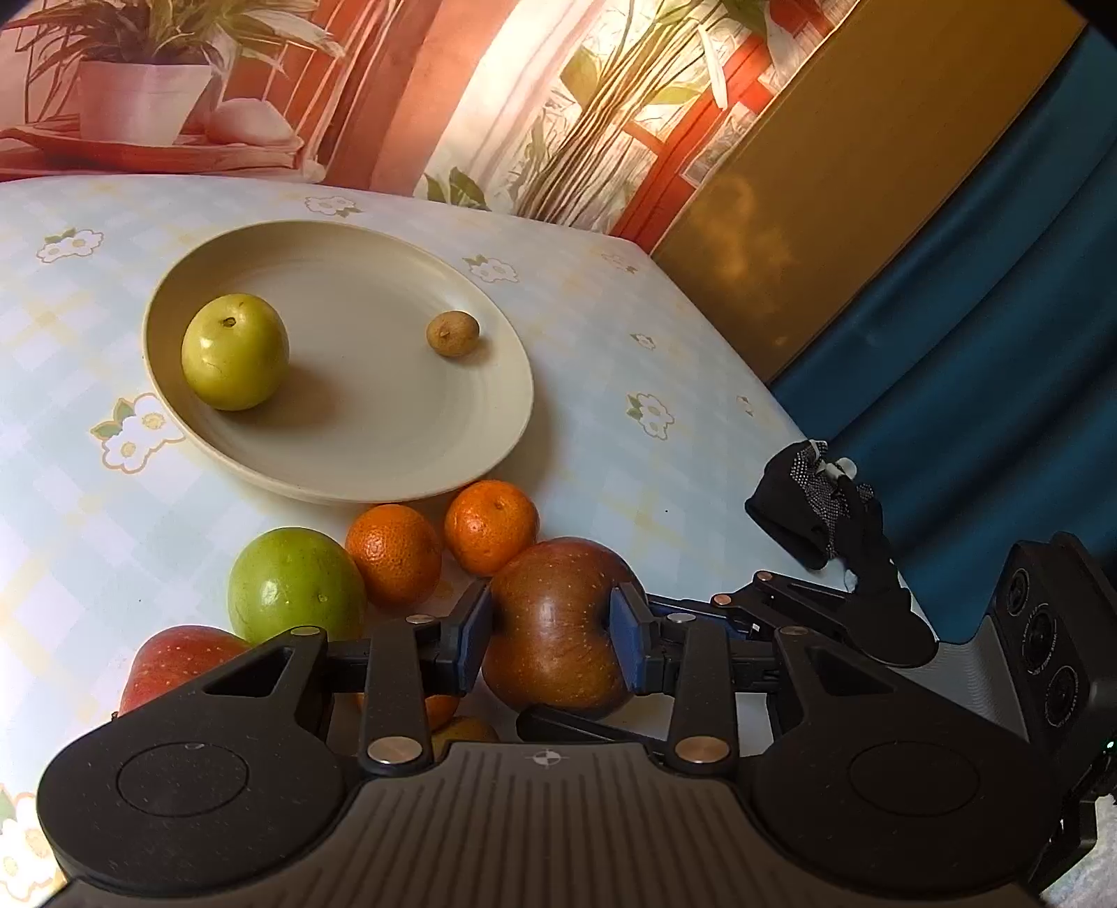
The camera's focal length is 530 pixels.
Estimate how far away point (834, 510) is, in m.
0.379
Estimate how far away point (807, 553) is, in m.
0.338
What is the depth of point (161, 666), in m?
0.088
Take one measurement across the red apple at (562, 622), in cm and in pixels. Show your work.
True size ≈ 5.3 cm
Edge pixels: (554, 708), (570, 537)
Size in the image = √((570 - 554)² + (708 - 537)²) = 172 px
